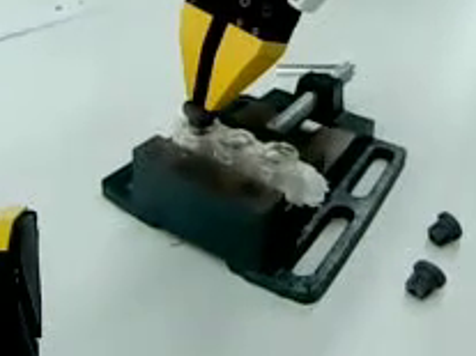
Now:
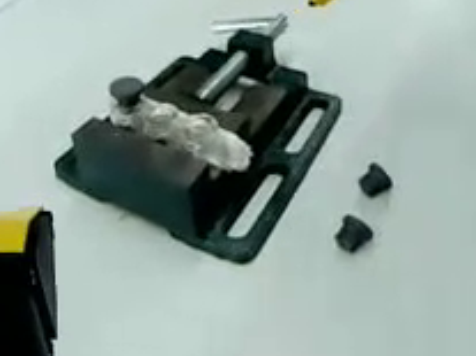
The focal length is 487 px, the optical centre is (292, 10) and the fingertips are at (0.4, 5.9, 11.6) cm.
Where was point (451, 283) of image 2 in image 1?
out of view
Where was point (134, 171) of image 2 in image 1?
[196, 196]
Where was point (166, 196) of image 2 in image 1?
[231, 226]
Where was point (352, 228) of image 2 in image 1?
[426, 274]
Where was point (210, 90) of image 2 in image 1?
[280, 126]
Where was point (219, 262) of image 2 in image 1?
[281, 301]
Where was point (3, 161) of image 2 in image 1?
[41, 171]
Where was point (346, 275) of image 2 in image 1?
[416, 321]
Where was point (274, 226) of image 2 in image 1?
[340, 268]
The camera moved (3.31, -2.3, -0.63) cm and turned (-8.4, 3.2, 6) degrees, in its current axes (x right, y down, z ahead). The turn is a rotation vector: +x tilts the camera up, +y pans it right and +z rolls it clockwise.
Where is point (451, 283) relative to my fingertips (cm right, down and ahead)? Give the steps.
In image 1: out of view, so can't triangulate
Depth by eye ≈ 20.9 cm
Right of the camera ≈ 8.1 cm
Down from the camera ≈ 13.9 cm
Offset = (right, down, depth) - fingertips = (8.1, 13.9, 20.9) - (0.4, 5.9, 11.6) = (7.7, 8.0, 9.3) cm
Between the fingers? no
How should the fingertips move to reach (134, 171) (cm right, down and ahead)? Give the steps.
In image 1: (196, 196)
Lens distortion: too large to triangulate
Depth by eye ≈ 22.5 cm
Right of the camera ≈ -7.9 cm
Down from the camera ≈ 8.0 cm
Offset = (right, down, depth) - fingertips = (-7.9, 8.0, 22.5) - (0.4, 5.9, 11.6) = (-8.3, 2.1, 10.9) cm
Between the fingers? no
